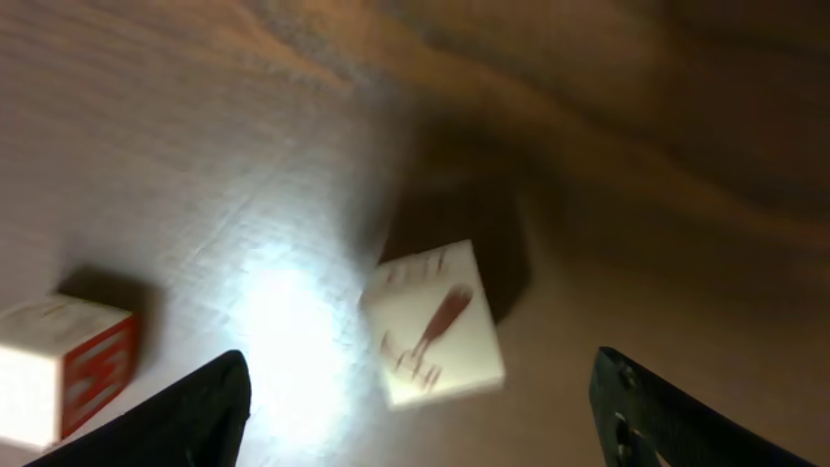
Is the blue-sided block at column 432, row 336 beyond where the jaws end up after a 0.02 m advance along their pointing direction? Write 1 for yes and 0 for no.

0

How far do I need to slide sideways to line up with the blue-sided block at column 432, row 336 (meters)?

right: 0.005 m

